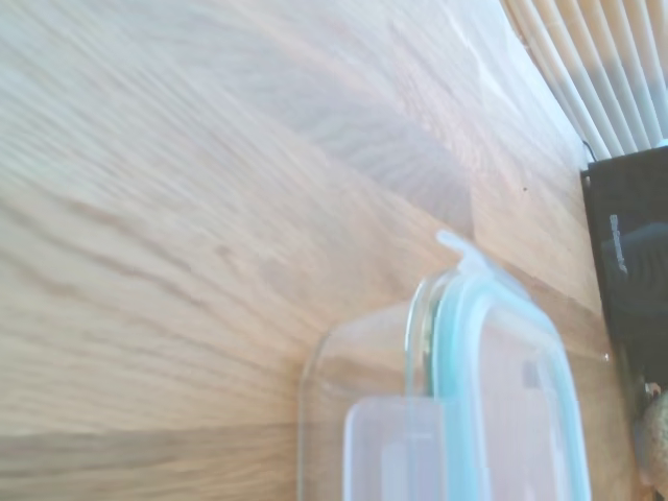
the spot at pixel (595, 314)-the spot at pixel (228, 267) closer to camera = spot at pixel (228, 267)
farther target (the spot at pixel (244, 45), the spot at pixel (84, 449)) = spot at pixel (244, 45)
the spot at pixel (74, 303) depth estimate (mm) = 137
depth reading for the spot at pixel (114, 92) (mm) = 159
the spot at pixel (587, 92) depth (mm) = 825
